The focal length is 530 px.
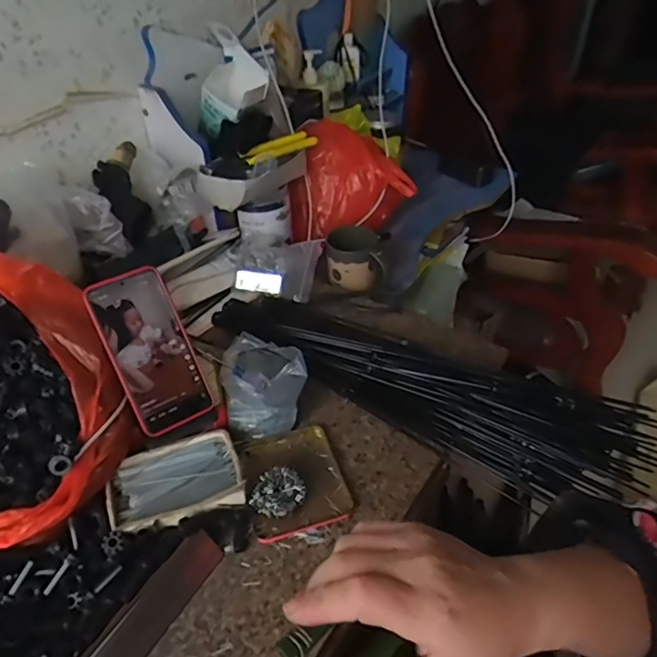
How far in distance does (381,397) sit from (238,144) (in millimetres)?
544

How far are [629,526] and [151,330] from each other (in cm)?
44.6

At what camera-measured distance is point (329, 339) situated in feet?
2.277

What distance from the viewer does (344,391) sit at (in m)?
0.653

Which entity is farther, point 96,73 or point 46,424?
point 96,73

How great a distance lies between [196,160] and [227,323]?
0.332 meters

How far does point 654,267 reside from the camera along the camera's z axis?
1207 millimetres

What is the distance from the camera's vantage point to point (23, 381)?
0.505 meters

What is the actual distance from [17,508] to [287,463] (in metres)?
0.259

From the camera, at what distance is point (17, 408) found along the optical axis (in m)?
0.496

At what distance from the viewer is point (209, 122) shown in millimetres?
931

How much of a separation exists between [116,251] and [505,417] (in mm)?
579

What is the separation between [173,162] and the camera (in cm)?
91.2

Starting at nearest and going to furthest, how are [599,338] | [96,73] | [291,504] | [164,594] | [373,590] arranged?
[373,590] → [164,594] → [291,504] → [96,73] → [599,338]

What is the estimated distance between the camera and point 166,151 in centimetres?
90.2

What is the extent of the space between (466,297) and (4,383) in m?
1.342

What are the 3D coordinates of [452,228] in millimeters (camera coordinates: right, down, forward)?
(304, -245, 1299)

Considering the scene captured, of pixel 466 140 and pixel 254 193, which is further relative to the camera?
pixel 466 140

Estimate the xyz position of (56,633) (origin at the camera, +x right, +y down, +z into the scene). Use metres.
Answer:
(-0.226, 0.254, 0.443)

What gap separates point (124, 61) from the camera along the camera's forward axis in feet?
2.692

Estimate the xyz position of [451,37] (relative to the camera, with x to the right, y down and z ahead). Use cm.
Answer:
(50.6, -120.0, 219.3)

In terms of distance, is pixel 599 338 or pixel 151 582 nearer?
pixel 151 582

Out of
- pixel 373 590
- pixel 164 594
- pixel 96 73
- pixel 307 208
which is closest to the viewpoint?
pixel 373 590
